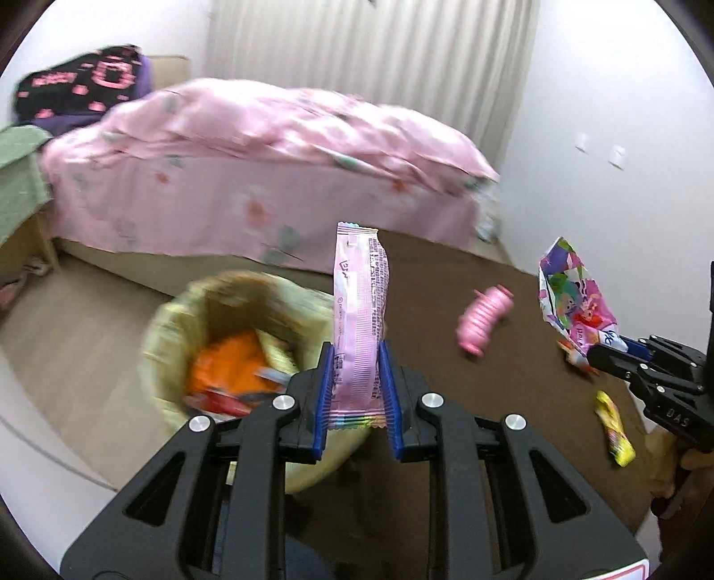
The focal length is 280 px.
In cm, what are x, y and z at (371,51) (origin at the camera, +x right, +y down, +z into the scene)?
(13.3, -185.4, 158.1)

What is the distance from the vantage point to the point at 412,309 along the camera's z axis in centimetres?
32.4

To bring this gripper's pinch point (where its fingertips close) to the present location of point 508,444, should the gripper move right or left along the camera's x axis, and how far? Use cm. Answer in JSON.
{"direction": "right", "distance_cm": 4.2}

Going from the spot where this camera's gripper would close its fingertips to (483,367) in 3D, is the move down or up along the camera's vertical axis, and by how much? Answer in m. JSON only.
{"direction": "down", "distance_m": 0.058}

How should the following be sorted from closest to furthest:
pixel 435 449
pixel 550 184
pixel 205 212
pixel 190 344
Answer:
pixel 435 449 < pixel 190 344 < pixel 205 212 < pixel 550 184

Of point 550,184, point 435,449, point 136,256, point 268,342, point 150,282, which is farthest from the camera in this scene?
point 550,184

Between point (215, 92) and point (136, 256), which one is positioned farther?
point (136, 256)

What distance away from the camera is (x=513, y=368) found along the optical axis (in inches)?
11.31

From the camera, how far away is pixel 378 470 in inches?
7.15

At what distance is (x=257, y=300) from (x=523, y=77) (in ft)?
8.21

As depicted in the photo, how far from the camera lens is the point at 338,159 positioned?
499 mm

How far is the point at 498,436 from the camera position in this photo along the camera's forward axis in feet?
0.21

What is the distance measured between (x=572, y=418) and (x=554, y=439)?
62 mm

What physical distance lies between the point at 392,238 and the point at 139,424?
2.690 ft

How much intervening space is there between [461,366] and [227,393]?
0.840 feet

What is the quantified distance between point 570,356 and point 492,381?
17.8 cm

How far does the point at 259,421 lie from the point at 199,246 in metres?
0.74

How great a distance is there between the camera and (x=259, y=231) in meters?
0.62

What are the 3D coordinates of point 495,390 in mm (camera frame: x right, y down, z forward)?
(153, 114, 254)

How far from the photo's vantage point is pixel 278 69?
5.700 feet

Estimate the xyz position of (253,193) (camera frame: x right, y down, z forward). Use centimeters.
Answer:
(-22.6, -20.6, 56.3)

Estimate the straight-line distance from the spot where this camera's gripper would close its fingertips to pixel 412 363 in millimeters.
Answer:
148

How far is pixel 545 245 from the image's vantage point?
123.1 cm

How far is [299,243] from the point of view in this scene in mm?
620

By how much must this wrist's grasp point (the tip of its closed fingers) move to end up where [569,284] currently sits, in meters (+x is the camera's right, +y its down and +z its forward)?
(0.146, -0.035, 0.013)

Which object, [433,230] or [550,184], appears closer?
[433,230]
